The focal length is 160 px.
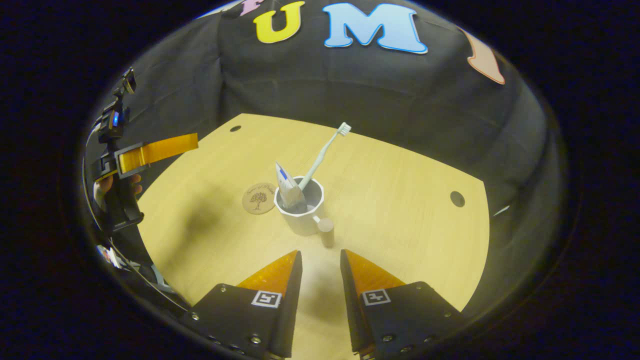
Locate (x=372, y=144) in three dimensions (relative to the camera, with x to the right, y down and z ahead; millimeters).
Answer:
(170, -148, 491)

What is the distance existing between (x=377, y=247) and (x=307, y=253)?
0.13 meters

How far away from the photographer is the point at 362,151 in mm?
467

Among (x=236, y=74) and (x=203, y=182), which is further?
(x=236, y=74)

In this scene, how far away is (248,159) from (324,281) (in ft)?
1.43

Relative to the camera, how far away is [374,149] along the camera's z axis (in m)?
0.47

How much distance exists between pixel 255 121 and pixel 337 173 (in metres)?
0.53

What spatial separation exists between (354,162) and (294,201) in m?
0.27

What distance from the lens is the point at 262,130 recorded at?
591mm

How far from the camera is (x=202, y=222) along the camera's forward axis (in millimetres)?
322

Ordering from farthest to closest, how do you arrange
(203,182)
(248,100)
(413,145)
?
(248,100) → (413,145) → (203,182)

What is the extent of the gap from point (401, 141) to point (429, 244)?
427mm

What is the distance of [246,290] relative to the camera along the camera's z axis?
66 mm

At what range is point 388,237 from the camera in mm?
284

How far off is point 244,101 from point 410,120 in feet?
2.71

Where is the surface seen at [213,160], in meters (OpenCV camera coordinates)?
(-0.386, -0.098, 0.483)

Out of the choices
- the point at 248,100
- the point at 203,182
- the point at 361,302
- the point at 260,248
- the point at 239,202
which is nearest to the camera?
the point at 361,302

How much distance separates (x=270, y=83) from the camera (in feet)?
1.92

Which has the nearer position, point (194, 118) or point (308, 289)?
point (308, 289)

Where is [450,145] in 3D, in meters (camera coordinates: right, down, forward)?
(0.465, -0.156, 0.421)

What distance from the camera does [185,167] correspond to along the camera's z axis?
0.47 meters

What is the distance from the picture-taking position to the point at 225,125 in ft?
2.23
